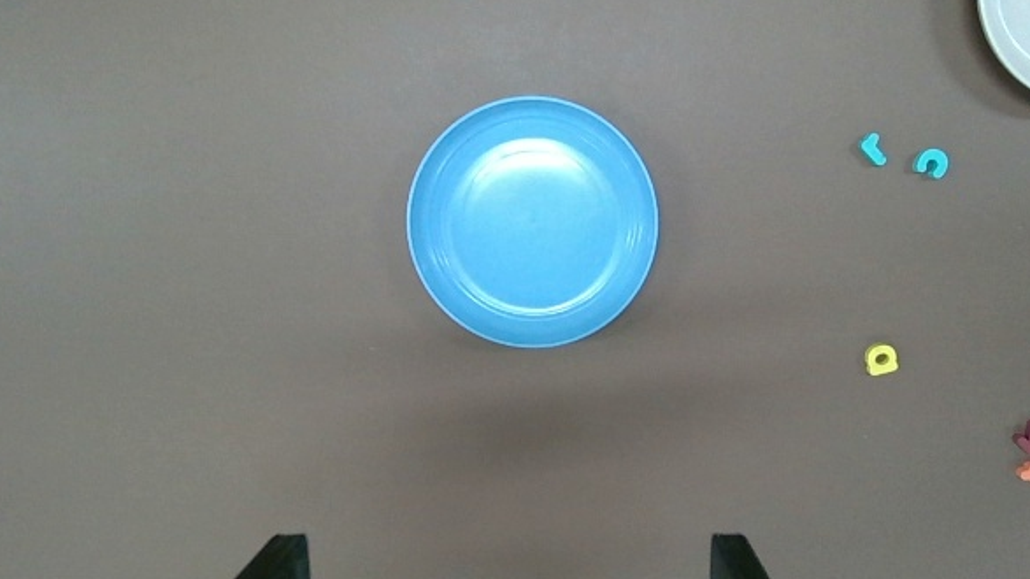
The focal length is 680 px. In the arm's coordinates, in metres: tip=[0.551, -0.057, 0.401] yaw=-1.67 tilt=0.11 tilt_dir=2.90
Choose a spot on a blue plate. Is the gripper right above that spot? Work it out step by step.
Blue plate: pixel (532, 197)
Going straight down, the gripper lands at: (549, 271)
Error right in the picture ≈ -0.012 m
Error up in the picture ≈ 0.061 m
Picture right, in the arm's axes = (cos(yaw), sin(yaw)) = (cos(-1.67), sin(-1.67)) = (-0.099, -0.995)
Picture up, in the arm's axes = (-sin(yaw), cos(yaw)) = (0.995, -0.099)
Move = error right × picture right + error up × picture up = -0.012 × (-0.099, -0.995) + 0.061 × (0.995, -0.099) = (0.062, 0.006) m
Goal = tip + move = (0.551, -0.057) + (0.062, 0.006) = (0.613, -0.051) m
Distance to move = √(0.062² + 0.006²) = 0.062 m
Lined up (within 0.02 m)? 0.062 ≥ 0.02, so no
